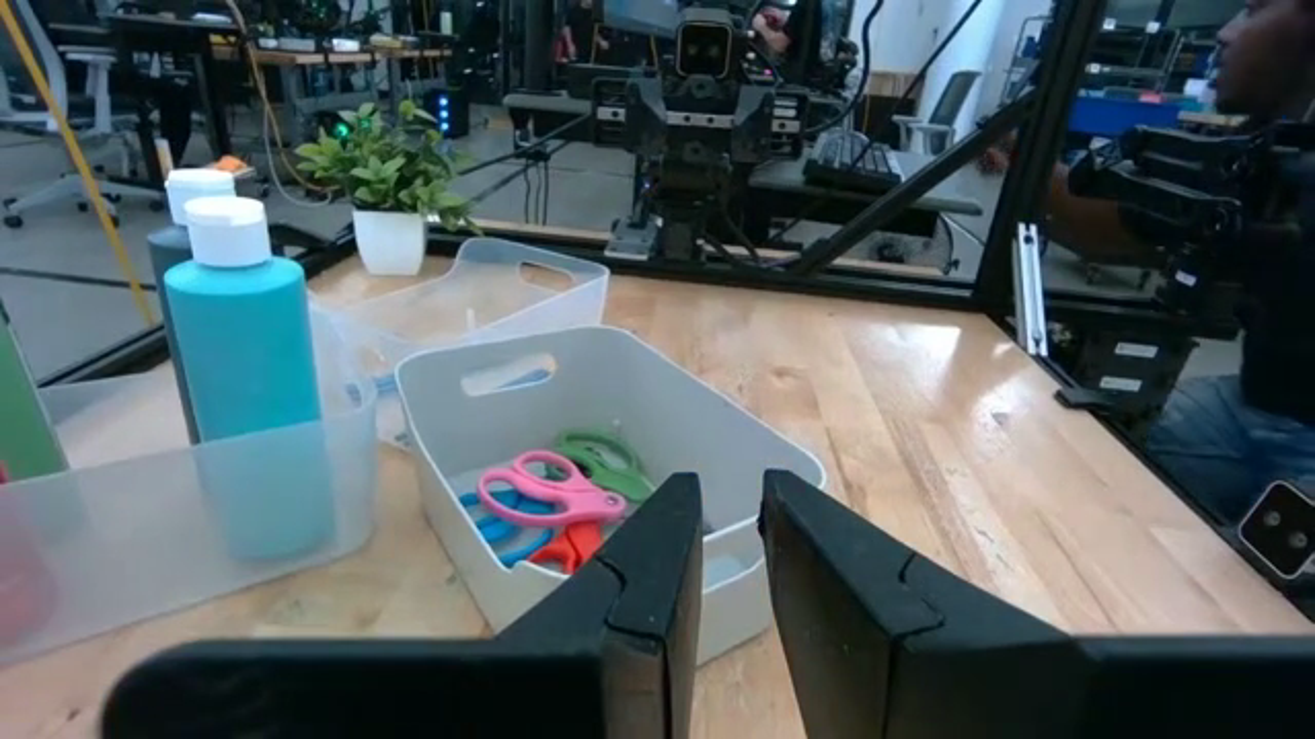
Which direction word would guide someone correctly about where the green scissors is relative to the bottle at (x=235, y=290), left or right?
right
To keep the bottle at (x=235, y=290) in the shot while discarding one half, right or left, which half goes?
right
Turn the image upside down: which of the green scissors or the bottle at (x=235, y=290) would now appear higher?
the green scissors
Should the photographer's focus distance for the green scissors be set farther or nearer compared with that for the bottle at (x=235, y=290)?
farther
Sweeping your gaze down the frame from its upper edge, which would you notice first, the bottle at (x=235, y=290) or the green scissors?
the bottle
